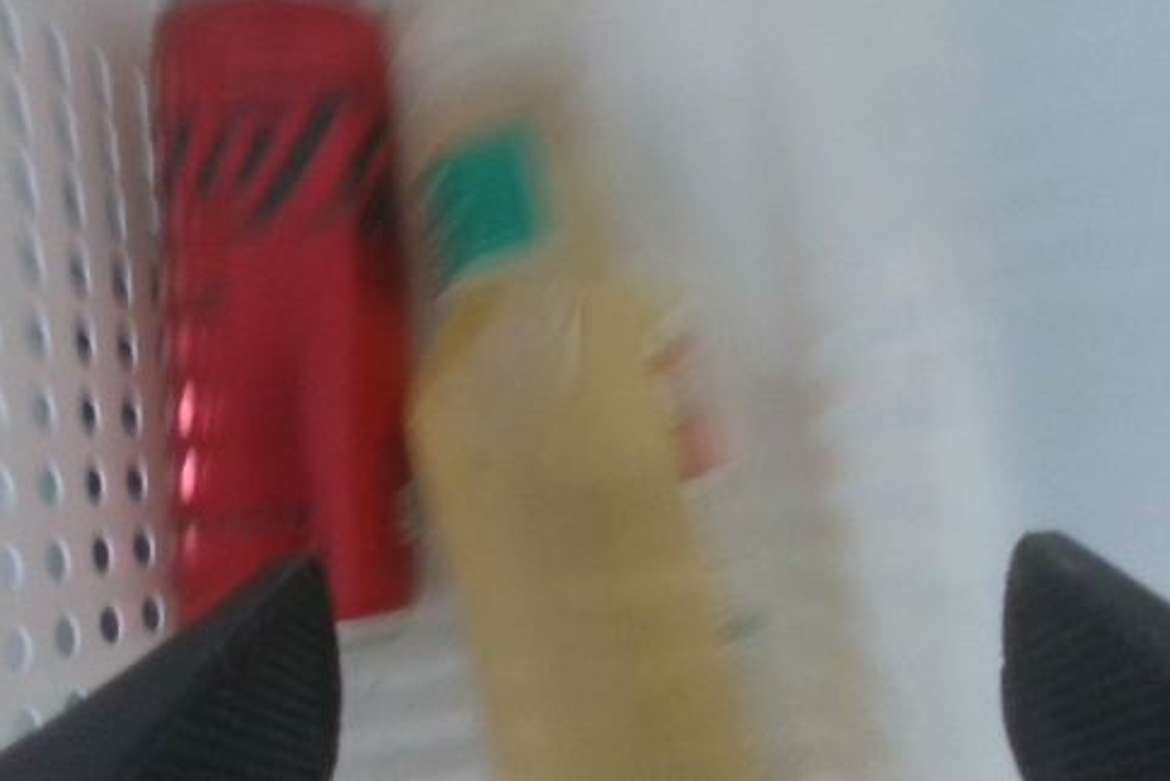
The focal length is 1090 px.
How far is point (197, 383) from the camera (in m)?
0.253
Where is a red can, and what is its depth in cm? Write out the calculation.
Position in the image: (281, 322)
Endpoints: (166, 308), (405, 298)
Size in the image = √((405 − 166)² + (308 − 298)²) = 239 px
Real size ≈ 5.5 cm
Depth = focal length × real size ÷ size in the image = 1090 × 5.5 ÷ 239 = 25.1 cm
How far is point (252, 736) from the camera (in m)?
0.096
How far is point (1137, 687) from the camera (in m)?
0.091
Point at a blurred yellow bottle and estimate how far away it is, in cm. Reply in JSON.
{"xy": [571, 516], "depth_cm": 22.5}
